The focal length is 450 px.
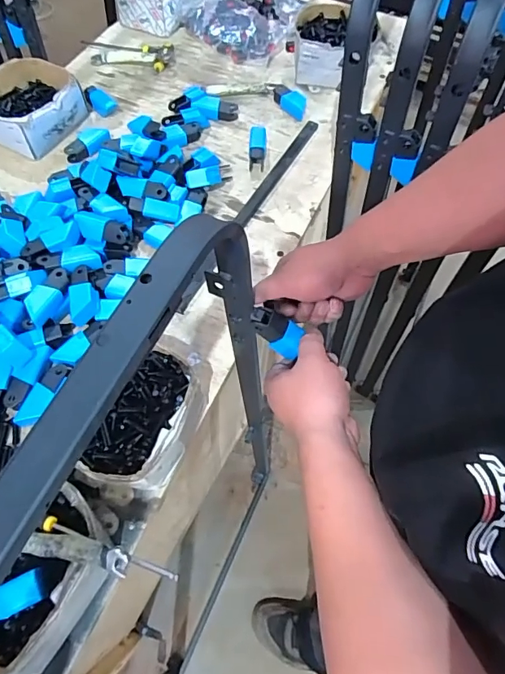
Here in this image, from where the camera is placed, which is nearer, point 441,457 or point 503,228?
point 441,457

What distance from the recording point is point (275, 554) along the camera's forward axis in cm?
122.3

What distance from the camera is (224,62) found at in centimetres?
89.8

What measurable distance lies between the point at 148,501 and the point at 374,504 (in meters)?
0.284

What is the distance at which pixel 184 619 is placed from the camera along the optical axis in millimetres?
1147

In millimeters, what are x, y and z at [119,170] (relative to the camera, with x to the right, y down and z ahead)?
(-207, -261, 676)

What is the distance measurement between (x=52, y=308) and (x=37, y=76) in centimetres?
53.0

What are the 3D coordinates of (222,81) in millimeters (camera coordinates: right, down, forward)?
(-60, -508, 857)

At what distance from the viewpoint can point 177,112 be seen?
0.792 metres

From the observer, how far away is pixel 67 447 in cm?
25.0

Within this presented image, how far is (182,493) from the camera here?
898 mm

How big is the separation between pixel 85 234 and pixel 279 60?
1.869 feet

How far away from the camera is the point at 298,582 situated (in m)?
1.197

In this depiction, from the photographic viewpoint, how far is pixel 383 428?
382 millimetres

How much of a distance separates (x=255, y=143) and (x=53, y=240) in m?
0.376

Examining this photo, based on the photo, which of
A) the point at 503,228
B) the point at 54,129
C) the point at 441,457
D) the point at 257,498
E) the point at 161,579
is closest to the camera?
the point at 441,457

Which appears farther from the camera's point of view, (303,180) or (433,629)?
(303,180)

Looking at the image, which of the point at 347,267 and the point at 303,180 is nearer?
the point at 347,267

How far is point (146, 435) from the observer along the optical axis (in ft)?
1.651

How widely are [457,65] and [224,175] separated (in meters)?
0.375

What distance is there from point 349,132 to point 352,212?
151mm

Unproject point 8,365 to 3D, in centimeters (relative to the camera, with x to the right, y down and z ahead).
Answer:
(-31.1, 3.4, 56.6)

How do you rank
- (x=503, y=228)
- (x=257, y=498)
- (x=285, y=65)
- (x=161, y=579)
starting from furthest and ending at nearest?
(x=257, y=498)
(x=161, y=579)
(x=285, y=65)
(x=503, y=228)
